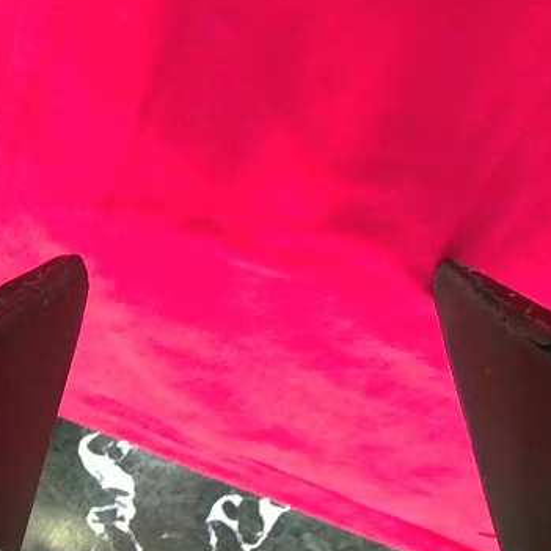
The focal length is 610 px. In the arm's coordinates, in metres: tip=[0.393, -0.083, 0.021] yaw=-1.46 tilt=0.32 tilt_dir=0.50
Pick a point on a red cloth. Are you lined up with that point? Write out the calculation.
Red cloth: pixel (273, 63)
Where the gripper would land: (262, 264)
Offset right in the picture: about 0.002 m
Offset up in the picture: about 0.052 m
Picture right, in the arm's axes = (cos(yaw), sin(yaw)) = (cos(-1.46), sin(-1.46)) = (0.111, -0.994)
Picture up, in the arm's axes = (-sin(yaw), cos(yaw)) = (0.994, 0.111)
Move = offset right * picture right + offset up * picture up = 0.002 * (0.111, -0.994) + 0.052 * (0.994, 0.111) = (0.052, 0.004) m
Target = tip + move = (0.393, -0.083) + (0.052, 0.004) = (0.445, -0.079) m
Distance to move = sqrt(0.052^2 + 0.004^2) = 0.052 m
Lined up (within 0.02 m)? 0.052 >= 0.02, so no
